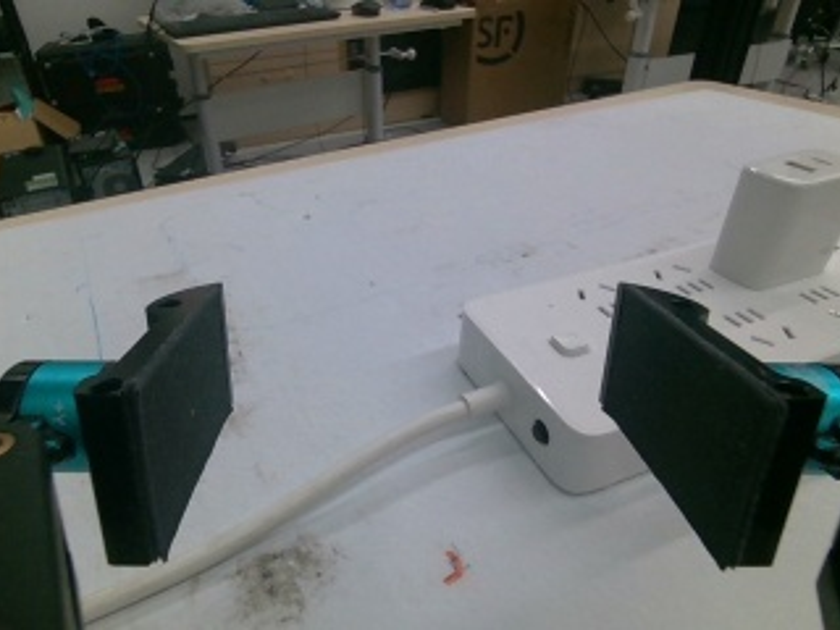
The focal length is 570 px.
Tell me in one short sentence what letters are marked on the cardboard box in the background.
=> The box is marked with the letters "SF".
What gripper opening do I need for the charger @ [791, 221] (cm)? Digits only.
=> 5.0
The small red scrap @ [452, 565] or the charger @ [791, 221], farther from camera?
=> charger
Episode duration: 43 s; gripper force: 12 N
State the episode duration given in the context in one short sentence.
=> The episode duration is 43 s.
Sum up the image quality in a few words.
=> Slightly soft and grainy, with muted light
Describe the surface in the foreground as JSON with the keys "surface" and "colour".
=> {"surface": "tabletop", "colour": "white"}
